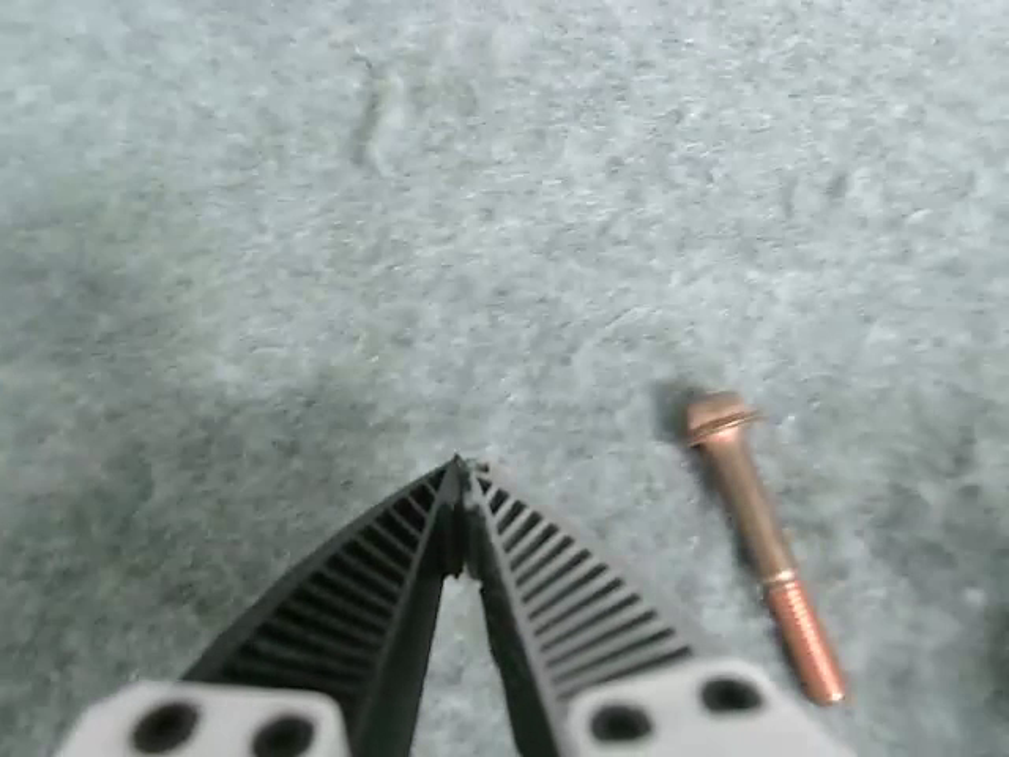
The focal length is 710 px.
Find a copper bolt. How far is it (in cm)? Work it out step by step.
Pixel: (716, 417)
Endpoints: (711, 394), (813, 701)
Apparent size = √((813 − 711)² + (701 − 394)²) = 324 px
Actual size ≈ 7.2 cm
Depth = focal length × actual size ÷ apparent size = 710 × 7.2 ÷ 324 = 15.8 cm
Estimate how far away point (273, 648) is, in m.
0.082
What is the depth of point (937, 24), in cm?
25.0
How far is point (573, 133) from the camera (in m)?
0.222
